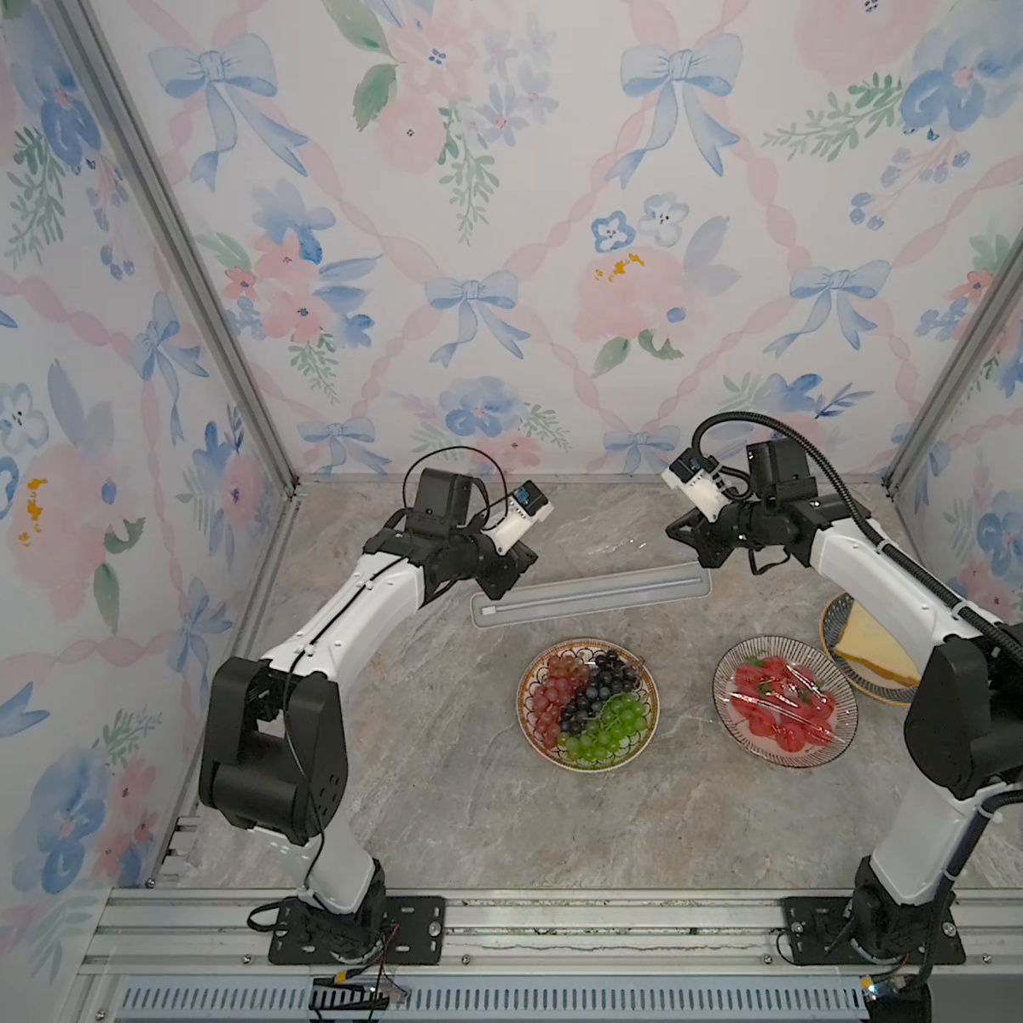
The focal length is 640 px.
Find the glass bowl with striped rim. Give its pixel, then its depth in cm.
(786, 681), 95.4 cm
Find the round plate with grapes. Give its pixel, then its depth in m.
(581, 698), 0.904 m
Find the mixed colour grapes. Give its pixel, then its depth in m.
(580, 698), 0.902 m
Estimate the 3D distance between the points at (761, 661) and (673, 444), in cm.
45.4
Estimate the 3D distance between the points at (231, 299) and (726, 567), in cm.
91.0
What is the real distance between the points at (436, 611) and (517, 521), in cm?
32.5
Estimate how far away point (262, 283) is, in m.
0.965
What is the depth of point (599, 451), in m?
1.225
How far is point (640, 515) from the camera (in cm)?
118.8
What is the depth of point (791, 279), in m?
0.967
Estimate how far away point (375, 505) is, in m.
1.198
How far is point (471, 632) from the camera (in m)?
1.024
